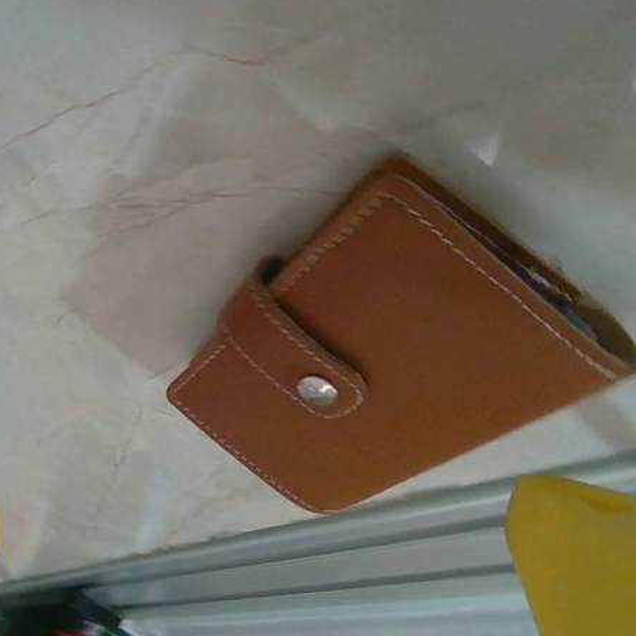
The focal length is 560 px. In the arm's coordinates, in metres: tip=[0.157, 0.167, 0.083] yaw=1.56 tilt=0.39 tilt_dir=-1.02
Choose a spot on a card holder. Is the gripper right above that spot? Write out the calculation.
Card holder: pixel (413, 335)
Going straight down, the gripper lands at: (322, 308)
Error right in the picture ≈ 0.021 m
Error up in the picture ≈ -0.003 m
Picture right, in the arm's axes = (cos(yaw), sin(yaw)) = (cos(1.56), sin(1.56)) = (0.011, 1.000)
Picture up, in the arm's axes = (-sin(yaw), cos(yaw)) = (-1.000, 0.011)
Move = error right * picture right + error up * picture up = 0.021 * (0.011, 1.000) + (-0.003) * (-1.000, 0.011) = (0.003, 0.021) m
Goal = tip + move = (0.157, 0.167) + (0.003, 0.021) = (0.160, 0.188) m
Distance to move = sqrt(0.003^2 + 0.021^2) = 0.021 m
Lined up (within 0.02 m)? 0.021 >= 0.02, so no
